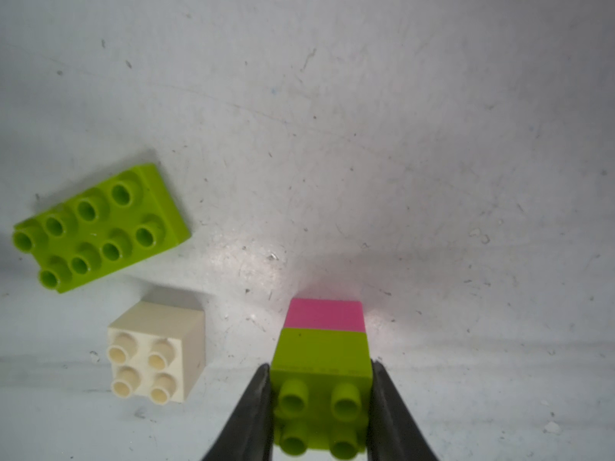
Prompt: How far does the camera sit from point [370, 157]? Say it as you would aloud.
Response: Ninety-five millimetres.

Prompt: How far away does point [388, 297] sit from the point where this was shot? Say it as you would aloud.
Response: One hundred nine millimetres.

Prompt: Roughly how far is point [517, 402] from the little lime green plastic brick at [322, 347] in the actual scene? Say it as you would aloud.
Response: One hundred seven millimetres.

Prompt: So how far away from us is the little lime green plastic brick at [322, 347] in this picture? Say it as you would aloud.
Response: Eighty-five millimetres.

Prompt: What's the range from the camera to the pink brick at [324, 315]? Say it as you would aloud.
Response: One hundred millimetres.

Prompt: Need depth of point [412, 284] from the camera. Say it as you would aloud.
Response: One hundred six millimetres.

